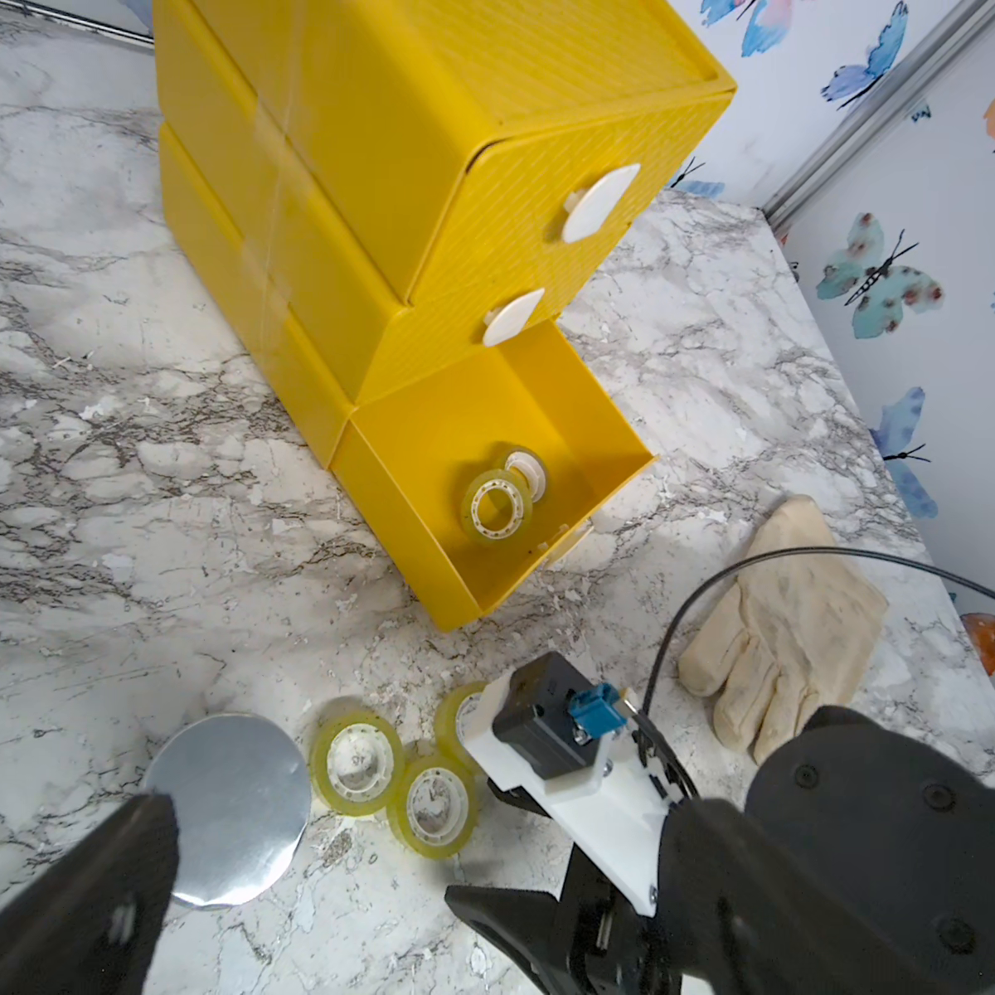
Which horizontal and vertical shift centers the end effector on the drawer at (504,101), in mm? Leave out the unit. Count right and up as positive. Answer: [+26, +118]
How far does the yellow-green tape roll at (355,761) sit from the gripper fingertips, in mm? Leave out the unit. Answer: 229
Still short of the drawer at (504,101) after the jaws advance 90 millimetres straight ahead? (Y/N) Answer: Y
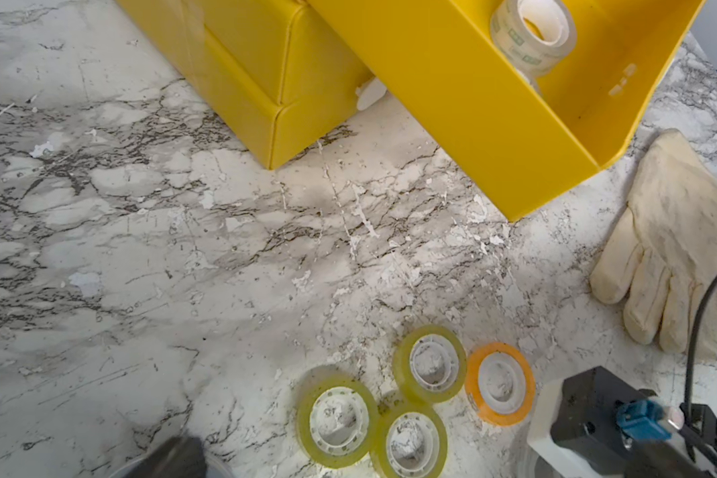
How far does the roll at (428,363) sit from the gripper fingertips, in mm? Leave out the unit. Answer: 228
